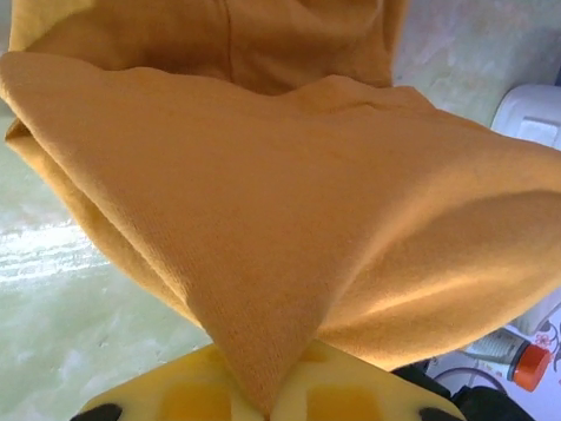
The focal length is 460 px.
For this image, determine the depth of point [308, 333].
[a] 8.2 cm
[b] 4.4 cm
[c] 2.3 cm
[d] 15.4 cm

a

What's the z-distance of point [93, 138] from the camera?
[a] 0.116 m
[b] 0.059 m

a

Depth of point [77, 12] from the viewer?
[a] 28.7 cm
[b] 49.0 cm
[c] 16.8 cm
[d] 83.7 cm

c

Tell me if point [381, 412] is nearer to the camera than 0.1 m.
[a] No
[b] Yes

b

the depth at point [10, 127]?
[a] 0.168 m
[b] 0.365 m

a

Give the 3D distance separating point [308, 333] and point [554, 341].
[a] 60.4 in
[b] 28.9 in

b

